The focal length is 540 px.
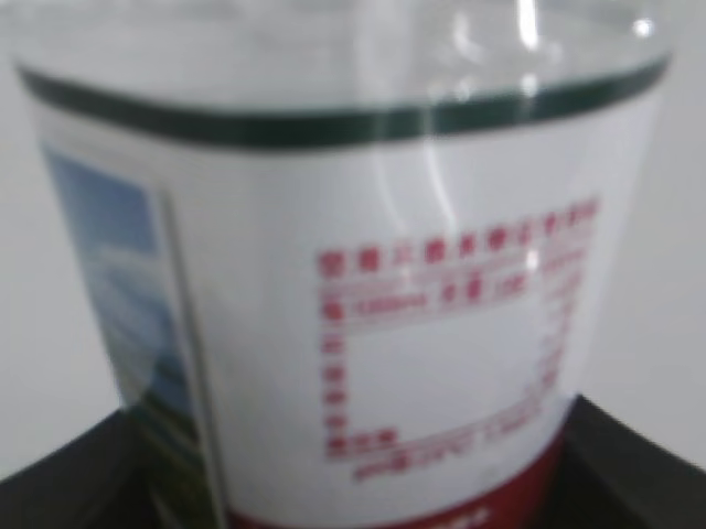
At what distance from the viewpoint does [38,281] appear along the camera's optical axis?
315 mm

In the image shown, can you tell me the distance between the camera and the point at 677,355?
294mm

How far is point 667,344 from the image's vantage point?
29.6 centimetres

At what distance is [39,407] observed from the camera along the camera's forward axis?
11.88 inches

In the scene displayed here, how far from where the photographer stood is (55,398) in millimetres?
303

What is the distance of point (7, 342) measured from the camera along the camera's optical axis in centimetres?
30.5

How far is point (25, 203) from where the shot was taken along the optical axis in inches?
12.81

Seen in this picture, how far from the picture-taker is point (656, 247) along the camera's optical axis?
0.305m

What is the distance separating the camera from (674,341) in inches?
11.63

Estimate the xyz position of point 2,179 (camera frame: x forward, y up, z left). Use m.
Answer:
(0.329, 0.039, 0.213)

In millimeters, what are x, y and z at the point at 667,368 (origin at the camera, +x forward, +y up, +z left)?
(292, -67, -167)
